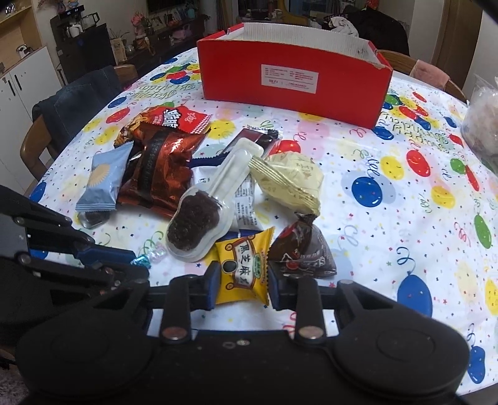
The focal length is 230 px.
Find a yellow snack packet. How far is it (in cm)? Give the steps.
Location: (242, 258)
Opposite edges: (244, 237), (244, 300)
Apparent size = 300 - 237 = 63 px
Physical size: about 4.3 cm
Distance = focal length * physical size / apparent size = 230 * 4.3 / 63 = 15.7 cm
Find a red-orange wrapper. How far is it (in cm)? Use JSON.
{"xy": [161, 178], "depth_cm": 20.1}
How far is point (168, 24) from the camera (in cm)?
263.5
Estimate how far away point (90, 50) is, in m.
1.42
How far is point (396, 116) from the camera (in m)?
0.33
